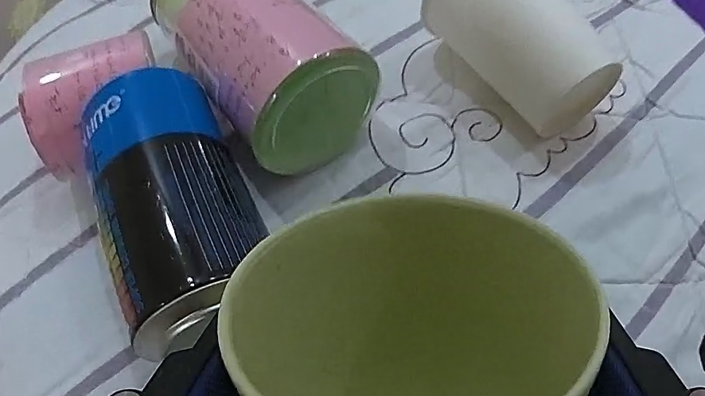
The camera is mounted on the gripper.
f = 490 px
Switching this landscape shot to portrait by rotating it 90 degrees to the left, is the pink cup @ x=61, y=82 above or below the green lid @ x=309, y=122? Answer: below
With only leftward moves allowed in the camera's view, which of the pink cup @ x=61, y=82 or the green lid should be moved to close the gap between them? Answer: the green lid
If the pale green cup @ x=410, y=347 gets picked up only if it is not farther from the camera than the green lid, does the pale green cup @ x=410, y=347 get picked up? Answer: yes
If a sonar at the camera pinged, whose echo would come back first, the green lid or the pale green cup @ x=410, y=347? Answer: the pale green cup
